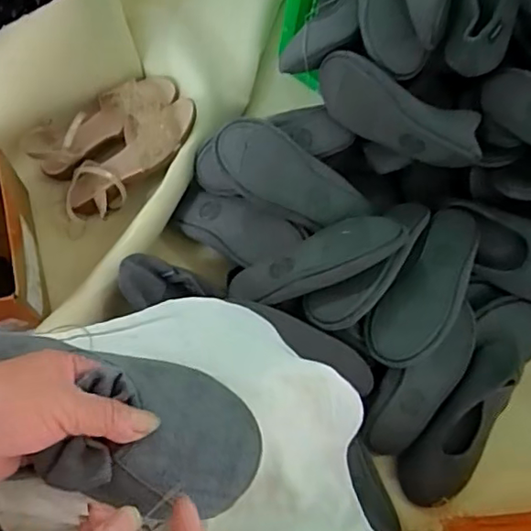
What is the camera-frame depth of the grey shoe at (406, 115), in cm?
77.6
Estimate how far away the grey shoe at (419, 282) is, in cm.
76.5
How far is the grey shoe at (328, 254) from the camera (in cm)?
75.3
